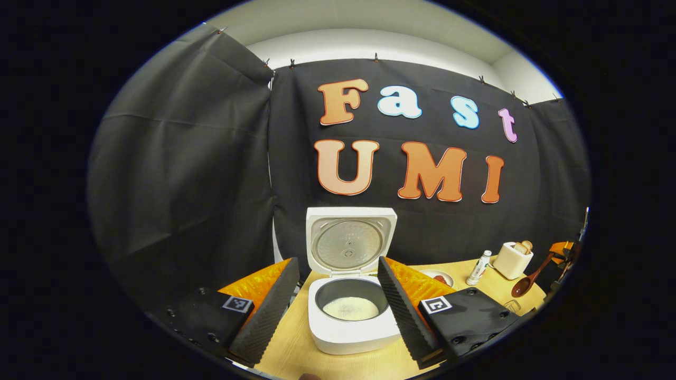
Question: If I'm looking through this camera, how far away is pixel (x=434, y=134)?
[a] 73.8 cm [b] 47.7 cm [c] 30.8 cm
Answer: a

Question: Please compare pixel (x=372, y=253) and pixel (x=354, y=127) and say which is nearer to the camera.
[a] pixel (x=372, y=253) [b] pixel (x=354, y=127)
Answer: a

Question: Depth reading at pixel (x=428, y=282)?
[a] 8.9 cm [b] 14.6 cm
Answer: a

